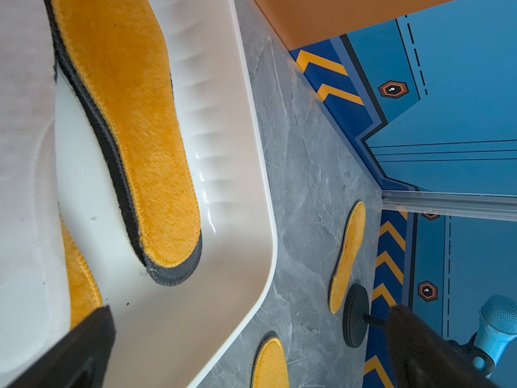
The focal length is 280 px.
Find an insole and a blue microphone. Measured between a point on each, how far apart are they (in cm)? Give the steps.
Insole: pixel (110, 42), depth ≈ 19.2 cm
Blue microphone: pixel (500, 312), depth ≈ 40.9 cm
Offset in the image plane ≈ 53.2 cm
Depth offset = 40.9 - 19.2 = 21.7 cm
Straight-line distance = sqrt(offset in the image plane^2 + depth offset^2) = sqrt(53.2^2 + 21.7^2) = 57.5 cm
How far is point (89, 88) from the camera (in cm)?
18.1
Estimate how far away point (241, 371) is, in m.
0.333
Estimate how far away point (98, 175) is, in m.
0.210
